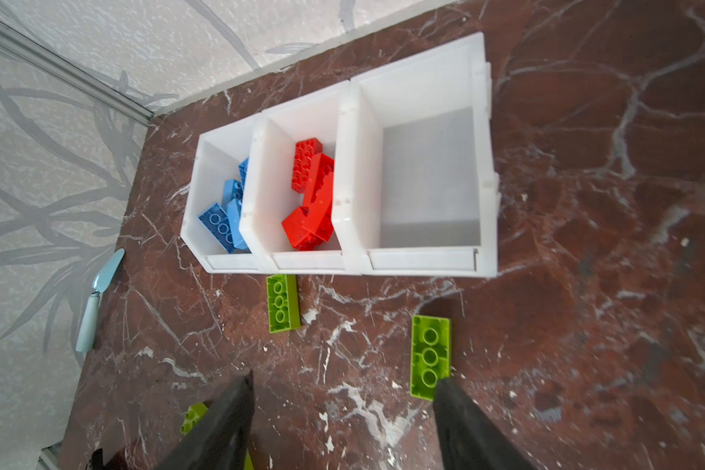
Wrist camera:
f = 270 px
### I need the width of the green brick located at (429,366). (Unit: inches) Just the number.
1.3

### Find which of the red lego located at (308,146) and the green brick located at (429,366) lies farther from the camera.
red lego

